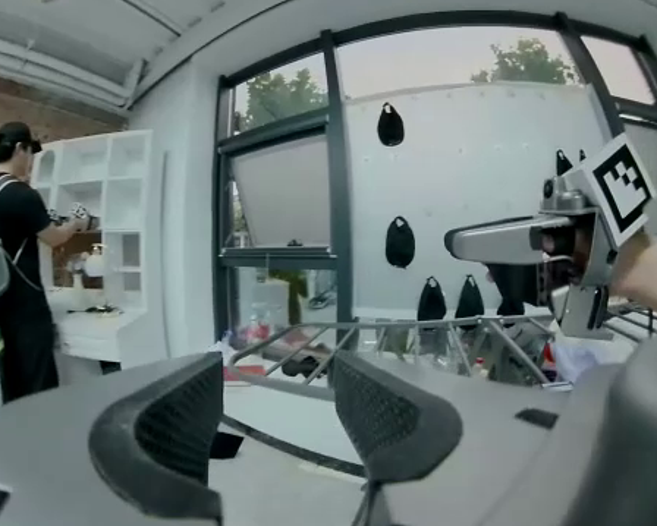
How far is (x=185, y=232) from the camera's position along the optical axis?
1.223 meters

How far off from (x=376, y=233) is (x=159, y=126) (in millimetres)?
1865

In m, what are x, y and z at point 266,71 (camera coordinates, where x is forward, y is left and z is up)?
(1.356, 0.429, 1.529)

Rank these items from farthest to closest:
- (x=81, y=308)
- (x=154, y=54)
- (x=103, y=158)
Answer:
(x=154, y=54), (x=103, y=158), (x=81, y=308)

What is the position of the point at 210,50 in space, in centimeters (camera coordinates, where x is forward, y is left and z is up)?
(109.2, 81.1, 161.4)

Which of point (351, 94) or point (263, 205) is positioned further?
point (263, 205)

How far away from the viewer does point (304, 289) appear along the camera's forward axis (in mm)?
1497

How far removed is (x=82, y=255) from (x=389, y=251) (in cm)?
198.7

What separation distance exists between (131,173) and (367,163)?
1531 mm

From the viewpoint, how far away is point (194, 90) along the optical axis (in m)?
1.166

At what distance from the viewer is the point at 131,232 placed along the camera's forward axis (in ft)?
3.327

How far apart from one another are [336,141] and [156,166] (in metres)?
1.199

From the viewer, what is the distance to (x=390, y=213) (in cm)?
117.9

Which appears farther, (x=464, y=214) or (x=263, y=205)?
(x=263, y=205)

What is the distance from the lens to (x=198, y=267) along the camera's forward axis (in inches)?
52.94

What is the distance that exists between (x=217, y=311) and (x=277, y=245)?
2.211 feet

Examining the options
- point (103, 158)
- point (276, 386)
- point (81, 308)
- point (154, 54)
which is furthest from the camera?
point (154, 54)

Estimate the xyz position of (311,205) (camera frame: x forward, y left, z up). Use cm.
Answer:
(137.8, 10.0, 36.1)

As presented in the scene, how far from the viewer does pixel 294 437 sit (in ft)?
3.392

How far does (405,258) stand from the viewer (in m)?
1.167

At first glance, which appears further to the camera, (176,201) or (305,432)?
(176,201)

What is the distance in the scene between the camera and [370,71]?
3.742 feet

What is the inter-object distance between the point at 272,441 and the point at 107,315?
1171mm
